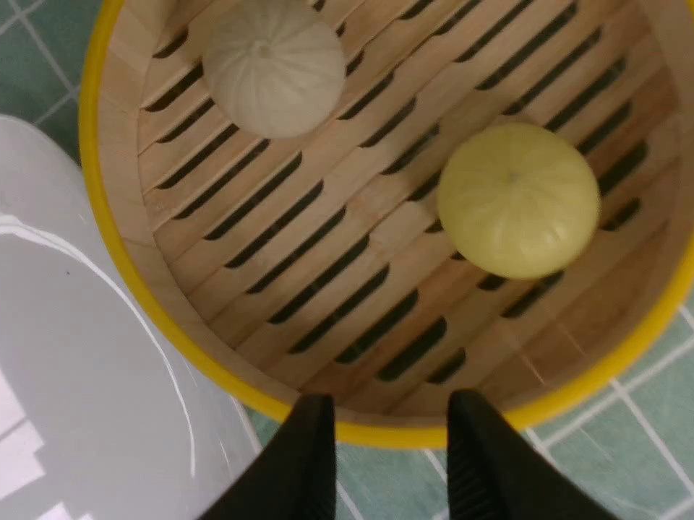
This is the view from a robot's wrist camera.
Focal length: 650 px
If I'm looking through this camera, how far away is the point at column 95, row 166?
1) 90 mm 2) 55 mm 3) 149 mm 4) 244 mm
4) 244 mm
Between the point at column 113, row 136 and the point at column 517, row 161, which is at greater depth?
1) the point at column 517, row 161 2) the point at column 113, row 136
2) the point at column 113, row 136
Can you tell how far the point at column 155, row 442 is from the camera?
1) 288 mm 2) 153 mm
1) 288 mm
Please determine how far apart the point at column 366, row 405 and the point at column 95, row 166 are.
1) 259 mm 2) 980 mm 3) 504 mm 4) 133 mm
4) 133 mm
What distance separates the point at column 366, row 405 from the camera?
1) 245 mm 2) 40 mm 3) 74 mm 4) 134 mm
1) 245 mm
